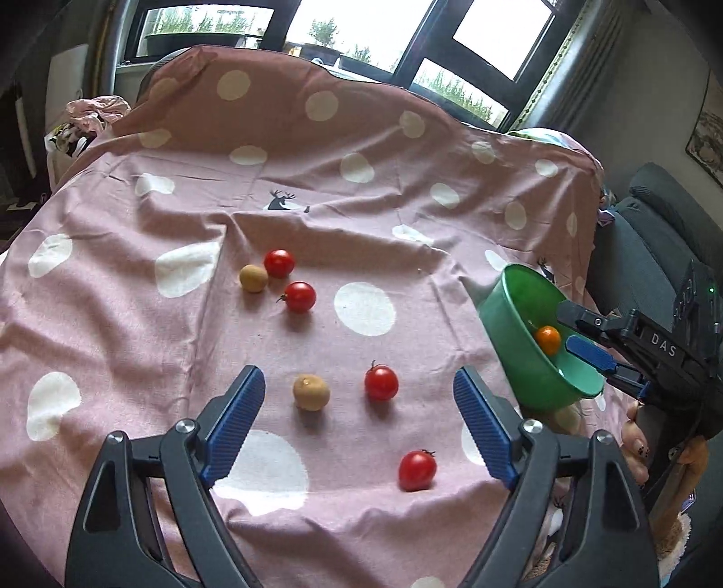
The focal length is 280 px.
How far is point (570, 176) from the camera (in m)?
0.534
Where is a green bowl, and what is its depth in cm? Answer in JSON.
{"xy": [523, 301], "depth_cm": 37.2}
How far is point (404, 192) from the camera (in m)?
0.479
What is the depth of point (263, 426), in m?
0.172
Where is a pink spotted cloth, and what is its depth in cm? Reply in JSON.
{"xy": [129, 321], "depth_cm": 16.1}
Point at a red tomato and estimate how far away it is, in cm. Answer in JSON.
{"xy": [418, 468], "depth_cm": 16.5}
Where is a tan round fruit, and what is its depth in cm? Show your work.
Location: (312, 392)
Edge pixels: (293, 392), (330, 392)
Size in the image = 330 − 293 = 37 px
Physical size ≈ 2.6 cm
Distance = focal length × physical size ÷ size in the image = 280 × 2.6 ÷ 37 = 19.7 cm
